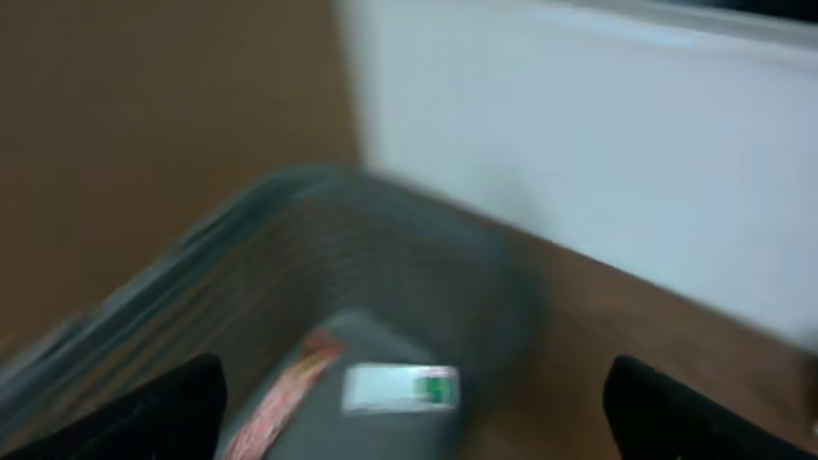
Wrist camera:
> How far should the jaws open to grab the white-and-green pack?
Around 0.058 meters.
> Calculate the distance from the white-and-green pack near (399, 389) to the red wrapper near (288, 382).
Around 0.142 meters.
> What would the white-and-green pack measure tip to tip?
Around 0.147 meters.
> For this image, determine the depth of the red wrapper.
Around 0.525 meters.
